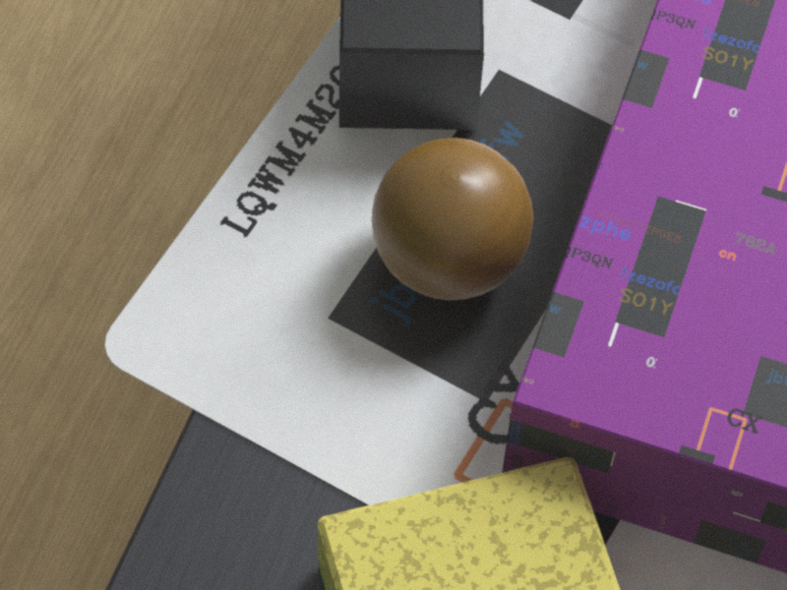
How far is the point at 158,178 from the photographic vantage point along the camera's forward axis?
1.63 metres

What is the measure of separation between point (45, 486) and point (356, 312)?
713 mm

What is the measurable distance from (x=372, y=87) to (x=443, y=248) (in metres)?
0.08

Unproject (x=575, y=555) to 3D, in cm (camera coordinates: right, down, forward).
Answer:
(5.8, 8.3, 76.2)

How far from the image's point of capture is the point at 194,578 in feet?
2.62

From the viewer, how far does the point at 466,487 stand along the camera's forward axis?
77.2 cm

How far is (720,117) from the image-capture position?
2.686 feet

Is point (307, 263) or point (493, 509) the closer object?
point (493, 509)

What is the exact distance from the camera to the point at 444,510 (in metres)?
0.77

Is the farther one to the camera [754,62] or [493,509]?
[754,62]

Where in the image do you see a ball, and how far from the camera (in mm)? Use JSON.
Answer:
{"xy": [452, 218], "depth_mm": 806}

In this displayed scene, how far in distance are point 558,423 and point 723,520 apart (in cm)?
6.8

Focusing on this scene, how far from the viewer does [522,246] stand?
82.4 centimetres

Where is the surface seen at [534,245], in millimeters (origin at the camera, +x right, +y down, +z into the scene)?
(51, -18, 863)

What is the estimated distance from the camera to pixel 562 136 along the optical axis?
2.908 feet

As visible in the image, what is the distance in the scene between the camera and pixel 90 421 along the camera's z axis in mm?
1543

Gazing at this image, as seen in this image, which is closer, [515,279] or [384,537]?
[384,537]

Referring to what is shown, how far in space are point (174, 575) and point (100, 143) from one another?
881mm
